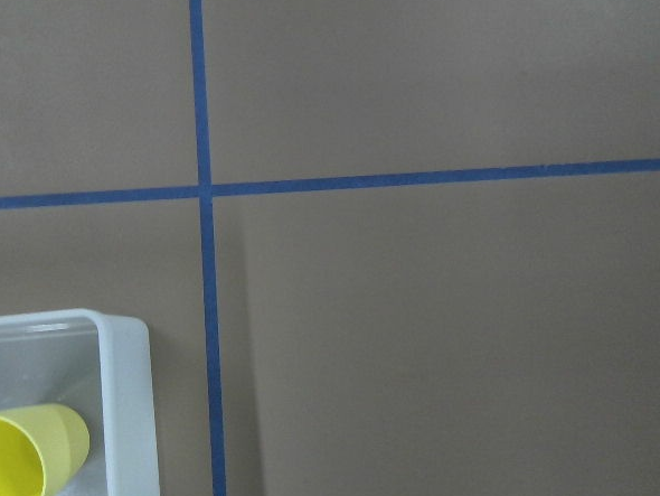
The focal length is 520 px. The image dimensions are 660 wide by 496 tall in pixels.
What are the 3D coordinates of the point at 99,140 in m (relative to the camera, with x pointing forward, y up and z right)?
(0.400, 0.083, -0.179)

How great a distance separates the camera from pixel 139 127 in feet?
1.319

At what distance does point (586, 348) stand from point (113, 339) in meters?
0.336

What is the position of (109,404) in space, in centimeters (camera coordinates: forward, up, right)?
(29.3, -8.9, -12.6)

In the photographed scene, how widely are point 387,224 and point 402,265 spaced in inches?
1.32

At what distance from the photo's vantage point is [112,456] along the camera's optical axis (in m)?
0.297

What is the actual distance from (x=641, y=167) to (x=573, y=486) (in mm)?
249

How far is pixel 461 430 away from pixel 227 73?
327 millimetres

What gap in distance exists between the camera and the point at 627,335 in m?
0.399

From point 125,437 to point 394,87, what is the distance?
12.35 inches

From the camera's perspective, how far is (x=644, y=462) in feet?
1.283

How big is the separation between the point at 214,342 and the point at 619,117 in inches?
14.15

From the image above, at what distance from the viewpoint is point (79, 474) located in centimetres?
37.5

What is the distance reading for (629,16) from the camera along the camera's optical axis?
0.419m

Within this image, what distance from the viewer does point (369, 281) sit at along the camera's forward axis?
0.397m

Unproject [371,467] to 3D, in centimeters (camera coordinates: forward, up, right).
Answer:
(38.6, -16.3, 3.1)

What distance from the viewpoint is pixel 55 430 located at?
32.6 centimetres

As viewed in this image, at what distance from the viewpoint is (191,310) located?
0.392 m
